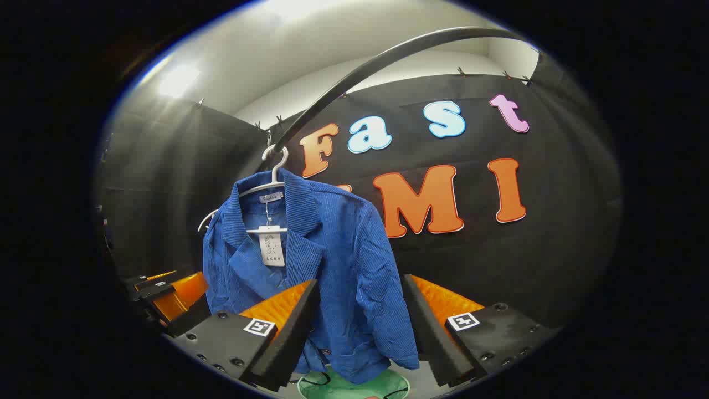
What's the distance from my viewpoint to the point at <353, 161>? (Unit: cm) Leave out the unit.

92.4

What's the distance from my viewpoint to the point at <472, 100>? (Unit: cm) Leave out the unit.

65.3

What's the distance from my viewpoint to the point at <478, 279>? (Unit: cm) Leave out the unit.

62.9

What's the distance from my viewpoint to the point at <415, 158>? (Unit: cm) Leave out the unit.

78.2

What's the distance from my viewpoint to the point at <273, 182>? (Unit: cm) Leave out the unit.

36.1

